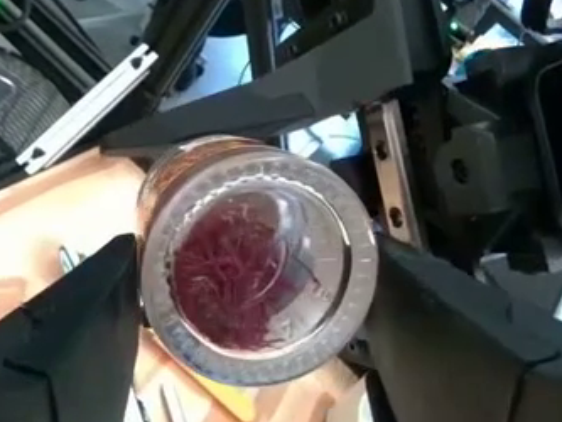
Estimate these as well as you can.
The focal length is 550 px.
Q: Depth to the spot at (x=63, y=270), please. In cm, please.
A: Roughly 40 cm
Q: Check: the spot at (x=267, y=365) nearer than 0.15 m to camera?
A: Yes
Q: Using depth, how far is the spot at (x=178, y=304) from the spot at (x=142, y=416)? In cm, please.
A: Roughly 24 cm
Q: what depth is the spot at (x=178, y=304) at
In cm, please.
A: Roughly 9 cm
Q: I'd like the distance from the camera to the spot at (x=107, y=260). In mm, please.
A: Roughly 90 mm
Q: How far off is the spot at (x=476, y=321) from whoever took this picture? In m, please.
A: Roughly 0.08 m
